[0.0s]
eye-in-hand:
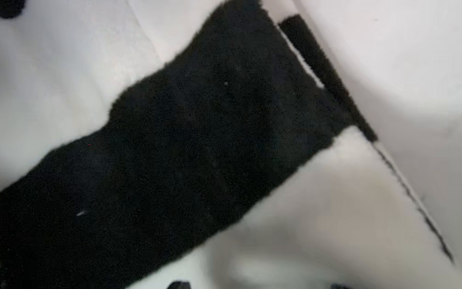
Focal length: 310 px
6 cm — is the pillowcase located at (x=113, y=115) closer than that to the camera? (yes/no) No
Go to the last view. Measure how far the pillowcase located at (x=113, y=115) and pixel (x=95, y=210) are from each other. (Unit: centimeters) Around 3.9 cm
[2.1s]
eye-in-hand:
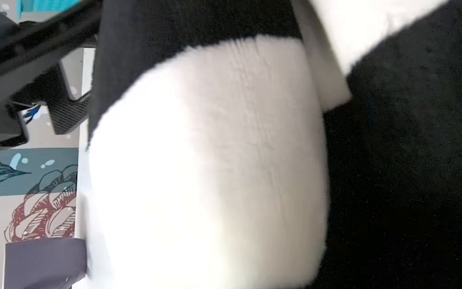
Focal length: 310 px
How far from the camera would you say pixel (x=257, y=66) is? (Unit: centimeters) Around 8.0 cm
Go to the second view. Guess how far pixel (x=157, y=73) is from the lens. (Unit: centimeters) Around 8.4 cm
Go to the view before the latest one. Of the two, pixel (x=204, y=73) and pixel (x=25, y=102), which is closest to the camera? Pixel (x=204, y=73)
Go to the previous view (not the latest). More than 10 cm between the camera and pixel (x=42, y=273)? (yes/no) Yes
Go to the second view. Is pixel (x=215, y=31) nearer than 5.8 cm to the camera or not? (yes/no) No
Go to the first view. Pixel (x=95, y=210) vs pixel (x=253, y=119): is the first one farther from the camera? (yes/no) Yes
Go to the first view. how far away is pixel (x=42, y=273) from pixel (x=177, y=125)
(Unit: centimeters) Around 8.5 cm
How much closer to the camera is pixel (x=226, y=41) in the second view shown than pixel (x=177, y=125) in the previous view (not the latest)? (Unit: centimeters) 4.6 cm
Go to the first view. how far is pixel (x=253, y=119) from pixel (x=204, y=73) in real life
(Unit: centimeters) Around 2.7 cm
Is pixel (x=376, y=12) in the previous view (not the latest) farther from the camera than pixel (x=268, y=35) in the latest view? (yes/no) Yes
